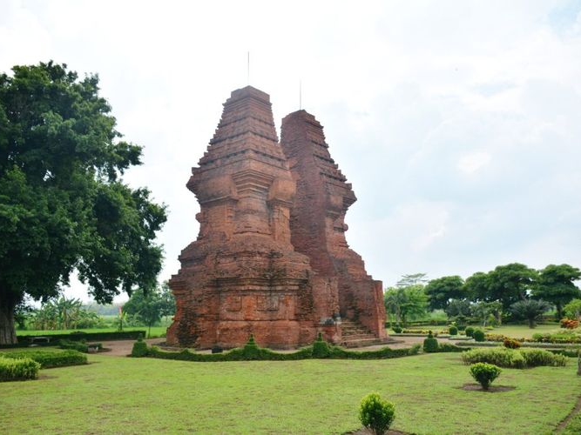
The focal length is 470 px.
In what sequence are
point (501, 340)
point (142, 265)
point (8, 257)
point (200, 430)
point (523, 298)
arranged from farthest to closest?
1. point (523, 298)
2. point (142, 265)
3. point (501, 340)
4. point (8, 257)
5. point (200, 430)

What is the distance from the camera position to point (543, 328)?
110ft

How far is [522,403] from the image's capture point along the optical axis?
7423mm

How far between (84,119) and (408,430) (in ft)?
55.5

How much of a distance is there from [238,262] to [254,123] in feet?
18.9

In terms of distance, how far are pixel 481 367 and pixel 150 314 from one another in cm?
5147

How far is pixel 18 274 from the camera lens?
16.6m

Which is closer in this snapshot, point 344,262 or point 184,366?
point 184,366

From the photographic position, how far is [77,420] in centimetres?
656

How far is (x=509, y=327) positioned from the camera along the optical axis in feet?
118

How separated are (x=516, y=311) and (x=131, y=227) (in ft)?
98.4

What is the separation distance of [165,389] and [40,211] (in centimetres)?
1040

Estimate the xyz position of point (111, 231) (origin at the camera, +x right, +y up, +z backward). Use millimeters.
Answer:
(-8255, -661, -21605)

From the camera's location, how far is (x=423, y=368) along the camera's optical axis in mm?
11727

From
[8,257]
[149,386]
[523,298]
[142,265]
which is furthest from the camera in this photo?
[523,298]

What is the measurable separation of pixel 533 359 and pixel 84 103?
18194mm

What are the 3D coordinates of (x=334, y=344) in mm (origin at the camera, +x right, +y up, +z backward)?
(1455, -4274, -15842)

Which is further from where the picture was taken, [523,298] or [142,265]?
[523,298]

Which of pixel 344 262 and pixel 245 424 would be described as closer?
pixel 245 424

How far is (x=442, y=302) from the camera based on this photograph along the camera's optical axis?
193 feet

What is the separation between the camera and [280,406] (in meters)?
7.28

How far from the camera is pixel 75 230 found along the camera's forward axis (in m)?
17.8

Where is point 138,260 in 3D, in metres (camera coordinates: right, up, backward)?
(-7.91, -2.25, -24.52)
